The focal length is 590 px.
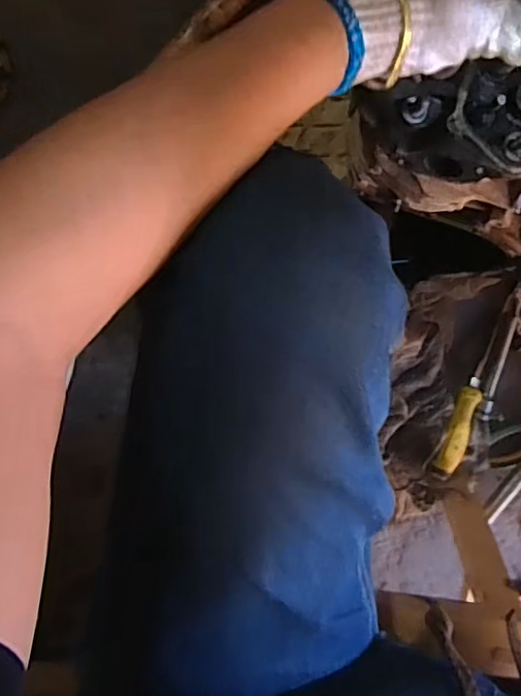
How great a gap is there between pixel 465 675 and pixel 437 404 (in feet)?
1.228

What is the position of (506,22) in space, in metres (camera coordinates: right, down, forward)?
(0.117, -0.154, 0.271)

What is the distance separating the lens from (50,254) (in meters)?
0.191

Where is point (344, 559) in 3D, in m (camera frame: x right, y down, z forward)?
(0.046, 0.114, 0.324)

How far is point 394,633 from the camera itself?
0.501m

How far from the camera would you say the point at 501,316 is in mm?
700

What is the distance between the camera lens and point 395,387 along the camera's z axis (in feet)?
2.278

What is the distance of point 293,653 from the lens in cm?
31.6

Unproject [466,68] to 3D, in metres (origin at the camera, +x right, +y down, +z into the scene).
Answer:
(0.123, -0.166, 0.341)

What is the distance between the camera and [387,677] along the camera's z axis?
0.343m

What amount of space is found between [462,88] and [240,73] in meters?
0.180

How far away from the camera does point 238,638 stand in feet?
0.973

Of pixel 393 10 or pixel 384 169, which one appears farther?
pixel 384 169

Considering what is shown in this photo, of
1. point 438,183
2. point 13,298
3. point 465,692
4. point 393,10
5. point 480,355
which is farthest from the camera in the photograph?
point 480,355

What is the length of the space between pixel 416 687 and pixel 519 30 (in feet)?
1.160

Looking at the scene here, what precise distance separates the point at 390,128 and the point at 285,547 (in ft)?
0.848

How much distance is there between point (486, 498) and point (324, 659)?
47.4cm

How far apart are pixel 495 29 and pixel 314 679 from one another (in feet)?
1.144

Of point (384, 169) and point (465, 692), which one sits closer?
point (465, 692)

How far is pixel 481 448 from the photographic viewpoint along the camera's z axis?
714 millimetres

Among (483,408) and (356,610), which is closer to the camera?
(356,610)

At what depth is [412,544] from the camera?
0.760 metres

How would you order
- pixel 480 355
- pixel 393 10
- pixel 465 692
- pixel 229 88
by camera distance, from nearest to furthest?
pixel 229 88 → pixel 393 10 → pixel 465 692 → pixel 480 355
